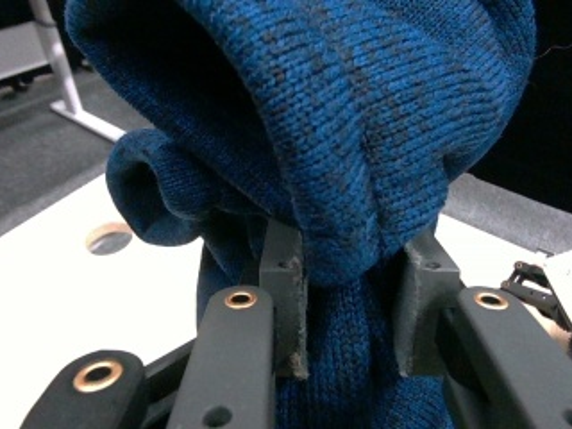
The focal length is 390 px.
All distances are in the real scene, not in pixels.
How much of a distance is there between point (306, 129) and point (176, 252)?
1.170ft

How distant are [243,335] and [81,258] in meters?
0.383

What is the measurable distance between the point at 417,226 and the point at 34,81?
93.01 inches

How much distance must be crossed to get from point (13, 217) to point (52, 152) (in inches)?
14.08

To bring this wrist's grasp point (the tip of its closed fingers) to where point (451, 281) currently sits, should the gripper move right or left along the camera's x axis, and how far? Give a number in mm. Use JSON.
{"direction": "right", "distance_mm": 18}

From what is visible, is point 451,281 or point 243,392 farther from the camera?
point 451,281

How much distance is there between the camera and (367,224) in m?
0.080

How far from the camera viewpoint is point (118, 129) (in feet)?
5.574

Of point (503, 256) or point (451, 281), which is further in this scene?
point (503, 256)

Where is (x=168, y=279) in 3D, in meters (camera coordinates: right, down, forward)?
(-0.112, 0.063, 0.380)

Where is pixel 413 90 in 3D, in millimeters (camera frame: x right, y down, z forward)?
(26, -25, 77)

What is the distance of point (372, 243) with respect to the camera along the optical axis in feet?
0.270

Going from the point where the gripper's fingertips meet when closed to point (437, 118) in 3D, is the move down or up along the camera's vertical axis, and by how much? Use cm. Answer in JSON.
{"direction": "up", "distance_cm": 2.8}

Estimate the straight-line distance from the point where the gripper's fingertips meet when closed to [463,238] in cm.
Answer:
38.4

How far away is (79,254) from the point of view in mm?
395

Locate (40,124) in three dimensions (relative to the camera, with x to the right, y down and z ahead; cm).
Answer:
(-105.3, -38.8, 171.7)

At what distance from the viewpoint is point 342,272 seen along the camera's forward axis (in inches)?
3.28

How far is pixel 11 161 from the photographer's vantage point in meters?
1.530

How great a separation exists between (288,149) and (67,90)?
1.879 meters

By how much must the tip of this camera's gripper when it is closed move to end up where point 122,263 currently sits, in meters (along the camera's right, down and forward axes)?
(-0.176, 0.041, 0.277)

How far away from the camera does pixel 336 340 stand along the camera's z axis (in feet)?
0.286

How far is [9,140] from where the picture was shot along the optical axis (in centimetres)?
162.3

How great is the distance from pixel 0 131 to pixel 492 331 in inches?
80.12

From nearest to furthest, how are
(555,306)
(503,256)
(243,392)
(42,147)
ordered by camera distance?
1. (243,392)
2. (555,306)
3. (503,256)
4. (42,147)

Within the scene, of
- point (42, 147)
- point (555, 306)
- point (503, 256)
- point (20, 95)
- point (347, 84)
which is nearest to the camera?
point (347, 84)

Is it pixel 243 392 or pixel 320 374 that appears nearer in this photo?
pixel 243 392

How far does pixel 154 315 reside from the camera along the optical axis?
13.86 inches
